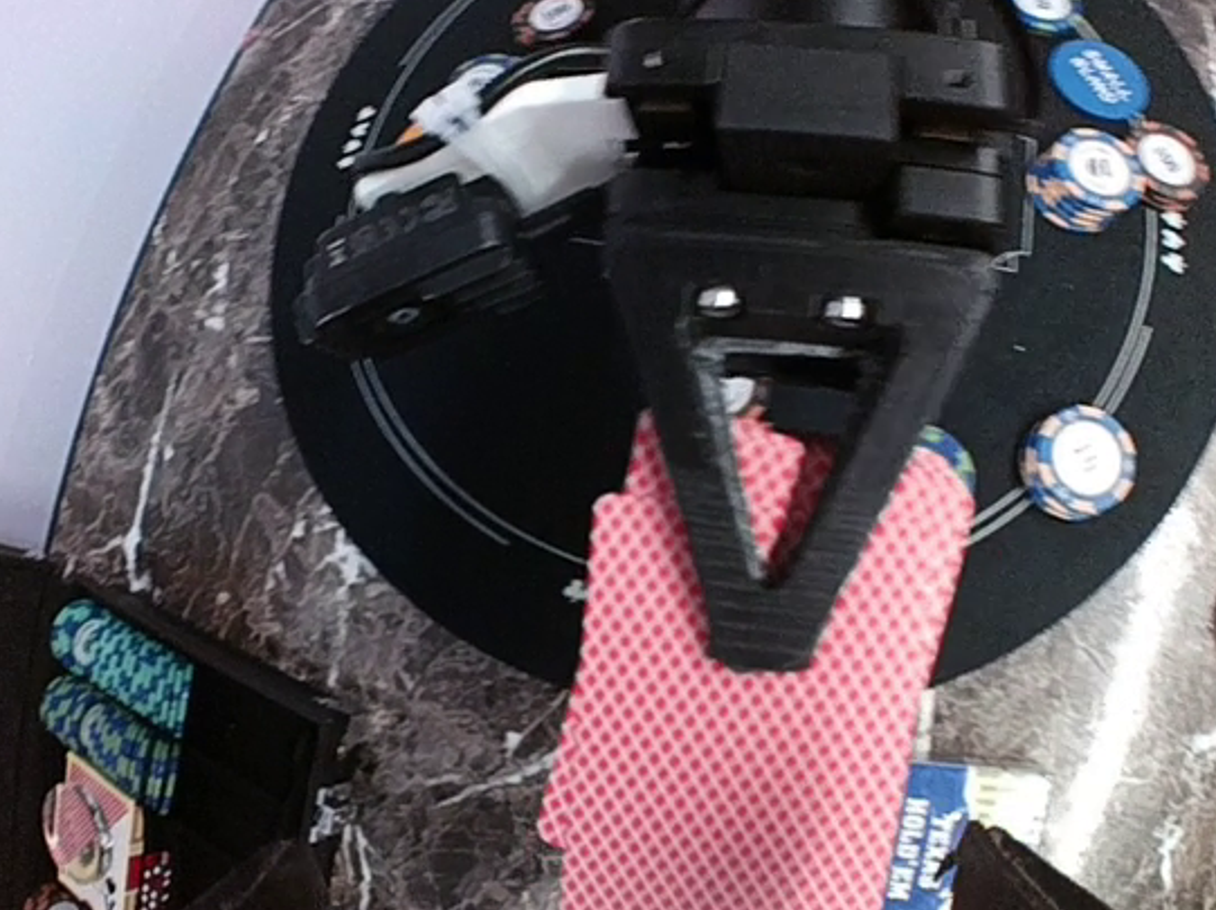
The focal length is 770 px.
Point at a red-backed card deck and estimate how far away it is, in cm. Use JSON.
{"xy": [720, 805], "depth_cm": 13.5}
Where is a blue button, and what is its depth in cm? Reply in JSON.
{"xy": [1095, 75], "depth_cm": 27.5}
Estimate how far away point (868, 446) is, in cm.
12.3
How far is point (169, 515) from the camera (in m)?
0.38
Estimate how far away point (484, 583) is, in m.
0.32
